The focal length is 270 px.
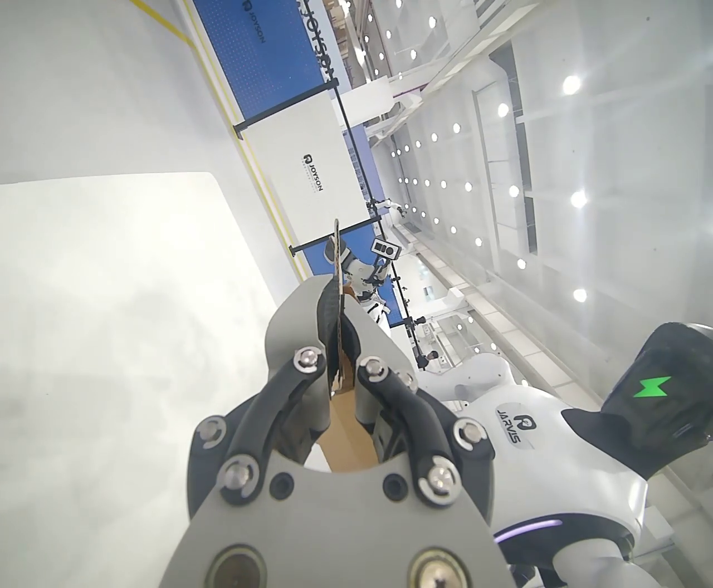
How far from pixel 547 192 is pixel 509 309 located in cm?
269.3

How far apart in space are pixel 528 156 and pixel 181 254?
5.97m

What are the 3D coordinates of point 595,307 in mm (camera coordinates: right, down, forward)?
(4133, 133, 4110)

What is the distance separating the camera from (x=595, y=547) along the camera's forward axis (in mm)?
319

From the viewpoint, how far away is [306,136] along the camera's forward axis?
2.78 m

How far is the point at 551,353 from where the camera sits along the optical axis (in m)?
5.16

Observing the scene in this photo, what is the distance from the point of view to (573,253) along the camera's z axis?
4279 mm

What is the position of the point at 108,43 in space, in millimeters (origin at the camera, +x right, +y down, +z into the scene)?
(-1254, -1378, 1256)

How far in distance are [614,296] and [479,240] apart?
3.15m

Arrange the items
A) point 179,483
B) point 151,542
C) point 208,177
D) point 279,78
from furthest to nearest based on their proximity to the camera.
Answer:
point 279,78
point 208,177
point 179,483
point 151,542

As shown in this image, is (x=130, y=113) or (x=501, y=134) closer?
(x=130, y=113)

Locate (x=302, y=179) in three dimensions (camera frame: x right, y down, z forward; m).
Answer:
(-0.427, -1.347, 2.975)

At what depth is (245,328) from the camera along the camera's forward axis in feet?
2.16

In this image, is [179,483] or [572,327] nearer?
[179,483]

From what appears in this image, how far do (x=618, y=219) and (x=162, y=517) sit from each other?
535.3cm

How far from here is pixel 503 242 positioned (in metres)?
5.80

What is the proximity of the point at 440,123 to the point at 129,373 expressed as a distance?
7.94 metres

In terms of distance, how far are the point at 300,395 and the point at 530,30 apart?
20.276 feet

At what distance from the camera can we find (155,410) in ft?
1.16

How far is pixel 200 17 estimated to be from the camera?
7.751 feet

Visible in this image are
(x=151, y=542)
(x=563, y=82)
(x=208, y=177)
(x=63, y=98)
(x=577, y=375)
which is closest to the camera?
(x=151, y=542)

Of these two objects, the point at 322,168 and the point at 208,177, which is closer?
the point at 208,177

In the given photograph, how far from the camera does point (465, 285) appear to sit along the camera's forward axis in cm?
700.9
